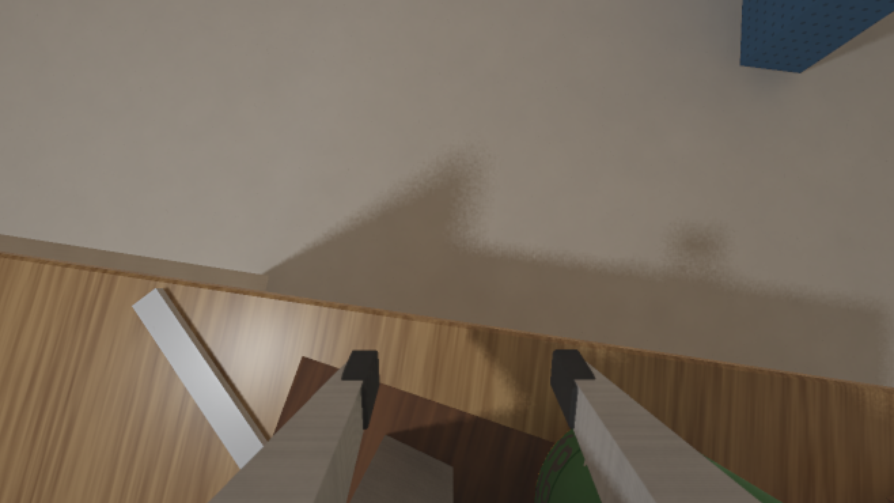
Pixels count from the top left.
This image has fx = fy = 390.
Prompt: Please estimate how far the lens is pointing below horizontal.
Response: around 82°

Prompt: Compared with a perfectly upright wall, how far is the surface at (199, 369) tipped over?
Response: around 89°

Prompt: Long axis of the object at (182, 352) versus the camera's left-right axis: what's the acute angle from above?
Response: around 51°

